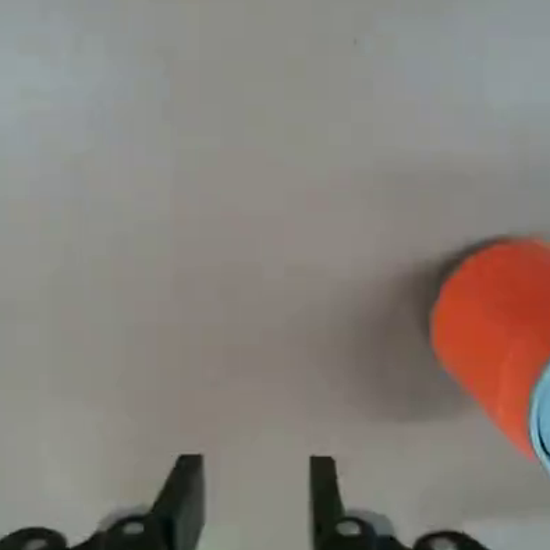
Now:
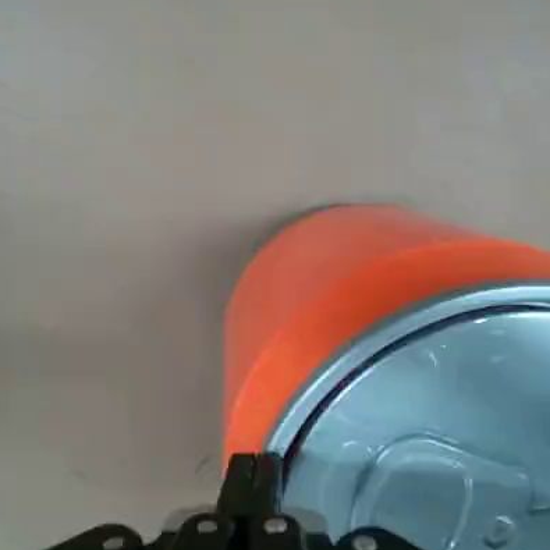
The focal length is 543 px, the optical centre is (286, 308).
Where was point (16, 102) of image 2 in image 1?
[302, 216]
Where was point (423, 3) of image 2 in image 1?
[528, 117]
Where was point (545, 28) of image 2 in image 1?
out of view
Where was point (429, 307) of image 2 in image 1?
out of view
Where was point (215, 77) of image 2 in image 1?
[411, 182]
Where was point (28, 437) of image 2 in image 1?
[315, 403]
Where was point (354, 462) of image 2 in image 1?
out of view
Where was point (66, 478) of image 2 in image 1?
[337, 423]
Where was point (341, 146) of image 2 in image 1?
[486, 207]
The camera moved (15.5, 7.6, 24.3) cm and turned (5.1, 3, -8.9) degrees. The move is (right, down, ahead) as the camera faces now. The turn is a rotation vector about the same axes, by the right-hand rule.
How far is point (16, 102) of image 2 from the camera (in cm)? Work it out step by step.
Match in image 1: (302, 216)
Lens distortion: small
With the camera's turn undone = (302, 216) rotated by (-5.1, -3, 8.9) degrees = (284, 266)
Disparity in x = 284 - 16 = 268 px
Pixels from centre = 284 - 286 = -2 px
Depth = (focal length * move right - pixels from centre * move ahead) / disparity = (543 * 15.5 - (-2) * 24.3) / 268 = (8416.5 - (-48.6)) / 268 = 8465.1 / 268 = 31.6 cm
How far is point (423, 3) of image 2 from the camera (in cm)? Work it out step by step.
Match in image 1: (528, 117)
Lens distortion: small
With the camera's turn undone = (528, 117) rotated by (-5.1, -3, 8.9) degrees = (511, 209)
Disparity in y = 209 - 3 = 206 px
Pixels from centre = 209 - 308 = -99 px
Depth = (focal length * move down - pixels from centre * move ahead) / disparity = (543 * 7.6 - (-99) * 24.3) / 206 = (4126.8 - (-2405.7)) / 206 = 6532.5 / 206 = 31.7 cm
